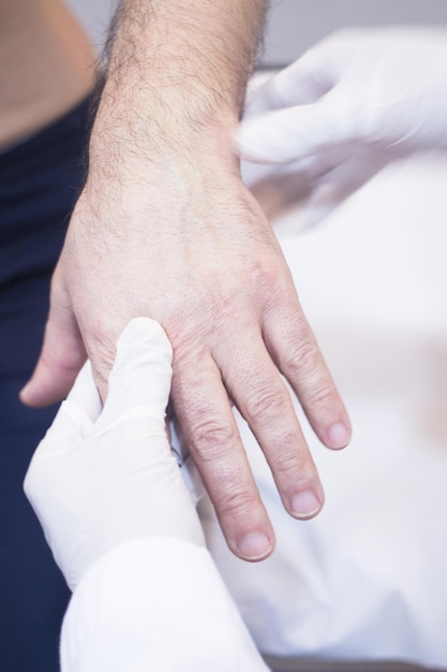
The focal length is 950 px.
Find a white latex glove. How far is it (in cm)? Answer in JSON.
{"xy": [113, 459], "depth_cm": 42.3}
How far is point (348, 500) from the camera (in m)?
0.47
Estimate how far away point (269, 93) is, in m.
0.52
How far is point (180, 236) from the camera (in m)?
0.49
